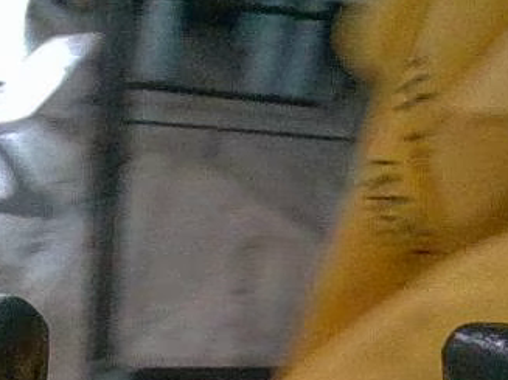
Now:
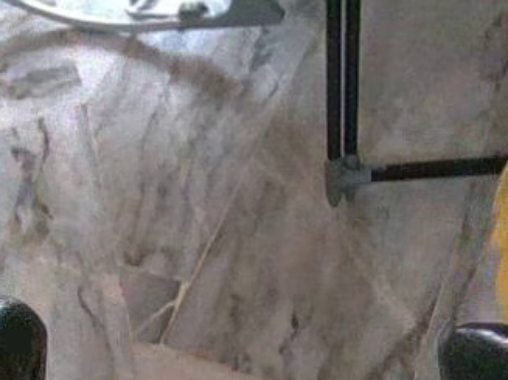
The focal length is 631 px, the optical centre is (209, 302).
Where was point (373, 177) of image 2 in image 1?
[132, 379]
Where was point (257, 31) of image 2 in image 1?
[32, 222]
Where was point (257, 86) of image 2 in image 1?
[26, 274]
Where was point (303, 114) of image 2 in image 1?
[69, 307]
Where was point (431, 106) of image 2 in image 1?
[187, 314]
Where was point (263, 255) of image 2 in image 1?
out of view
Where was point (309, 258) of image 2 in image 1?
out of view
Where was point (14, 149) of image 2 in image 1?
out of view
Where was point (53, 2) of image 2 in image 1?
out of view
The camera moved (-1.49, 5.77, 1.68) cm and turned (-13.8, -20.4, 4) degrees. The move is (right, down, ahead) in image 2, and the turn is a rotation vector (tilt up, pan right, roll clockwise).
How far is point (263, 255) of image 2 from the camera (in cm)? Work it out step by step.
In image 1: out of view, so can't triangulate
Depth ≈ 82.8 cm
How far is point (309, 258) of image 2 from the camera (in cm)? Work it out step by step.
In image 1: out of view, so can't triangulate
Depth ≈ 81.5 cm
